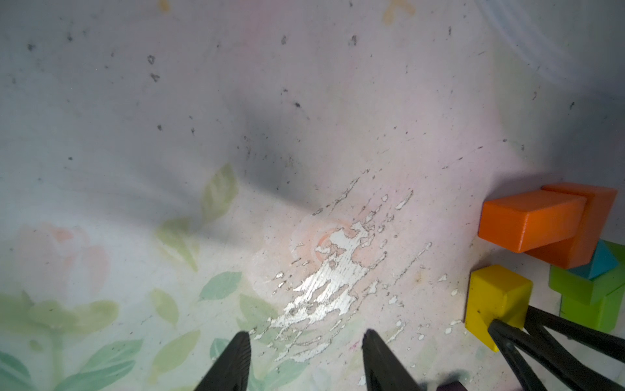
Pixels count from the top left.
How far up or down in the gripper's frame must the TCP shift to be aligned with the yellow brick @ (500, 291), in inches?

Down: 1.7 inches.

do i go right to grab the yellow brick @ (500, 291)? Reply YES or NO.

YES.

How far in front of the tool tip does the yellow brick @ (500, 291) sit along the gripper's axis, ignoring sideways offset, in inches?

~2.4 inches.

